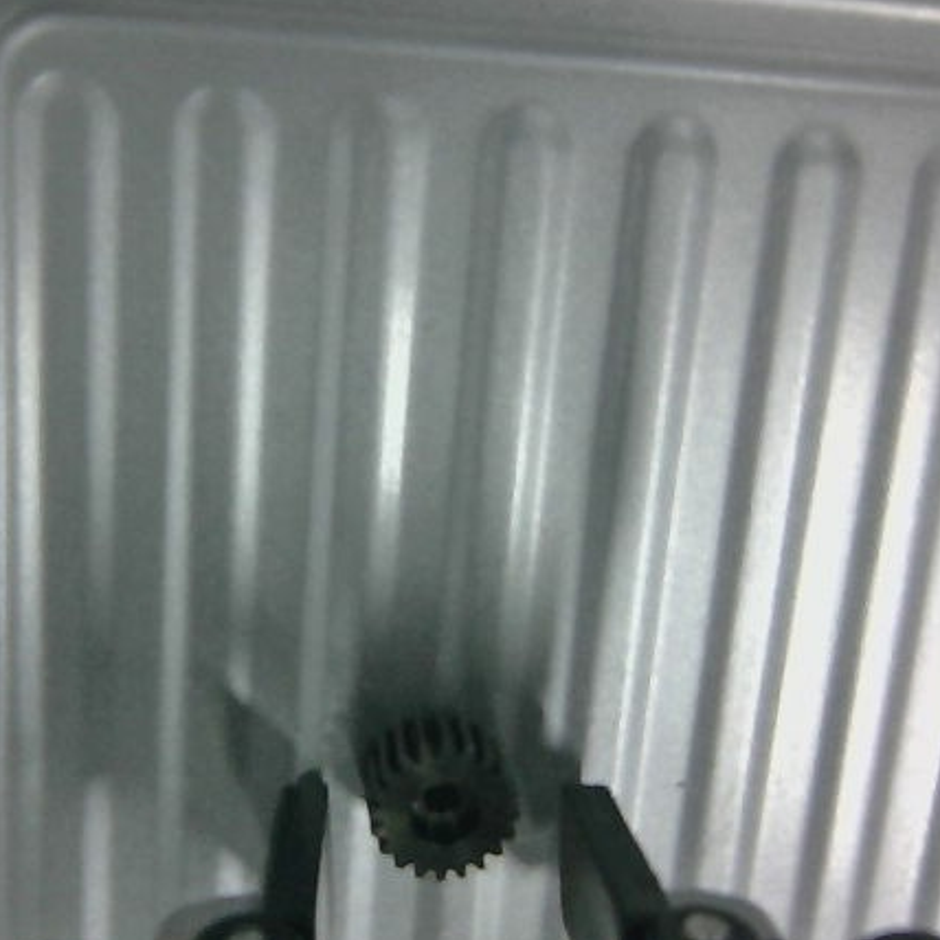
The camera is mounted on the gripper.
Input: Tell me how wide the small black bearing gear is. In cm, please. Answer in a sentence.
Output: I'd put it at 2.0cm.
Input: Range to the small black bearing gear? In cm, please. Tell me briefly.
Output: About 14.9cm from the camera.
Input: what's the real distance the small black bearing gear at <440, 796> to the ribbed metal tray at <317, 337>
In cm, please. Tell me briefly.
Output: Roughly 6.9cm.
